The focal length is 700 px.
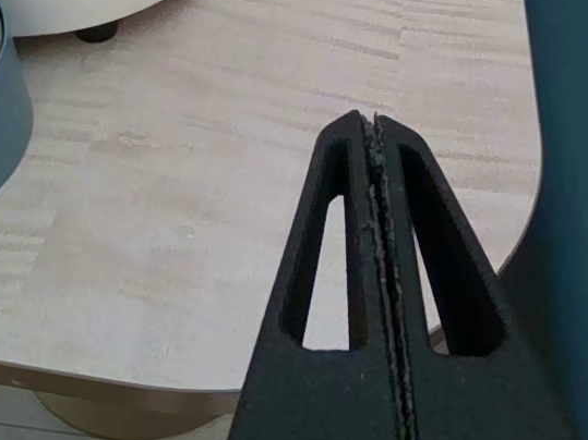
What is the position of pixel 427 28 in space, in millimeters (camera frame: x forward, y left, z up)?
(369, -71, 103)

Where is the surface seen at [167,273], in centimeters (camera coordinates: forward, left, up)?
(26.8, 4.8, -2.0)

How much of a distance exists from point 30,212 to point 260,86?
0.12 meters

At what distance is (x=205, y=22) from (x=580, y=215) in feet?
1.59

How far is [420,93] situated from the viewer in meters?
0.34

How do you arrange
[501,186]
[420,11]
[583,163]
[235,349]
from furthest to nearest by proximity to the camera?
[583,163]
[420,11]
[501,186]
[235,349]

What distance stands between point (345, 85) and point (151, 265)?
0.13 meters

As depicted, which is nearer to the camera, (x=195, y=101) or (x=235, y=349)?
(x=235, y=349)

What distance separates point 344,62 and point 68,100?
0.13 m

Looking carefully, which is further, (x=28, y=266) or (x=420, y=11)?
(x=420, y=11)

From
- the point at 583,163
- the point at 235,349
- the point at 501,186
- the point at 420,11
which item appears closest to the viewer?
the point at 235,349

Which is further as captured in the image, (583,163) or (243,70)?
(583,163)

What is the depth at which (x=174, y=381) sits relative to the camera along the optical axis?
0.24m

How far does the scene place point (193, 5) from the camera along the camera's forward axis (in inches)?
14.26

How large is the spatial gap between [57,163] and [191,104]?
66 mm

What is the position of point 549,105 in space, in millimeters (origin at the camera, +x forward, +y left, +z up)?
(785, -291, 132)

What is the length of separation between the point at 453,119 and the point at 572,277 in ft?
1.25

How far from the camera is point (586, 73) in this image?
82.2 centimetres

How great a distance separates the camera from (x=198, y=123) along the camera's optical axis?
0.31m

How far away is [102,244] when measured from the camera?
0.898 feet

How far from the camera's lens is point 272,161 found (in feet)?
1.00

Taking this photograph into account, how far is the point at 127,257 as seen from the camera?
27.1 centimetres

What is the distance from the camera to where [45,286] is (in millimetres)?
262
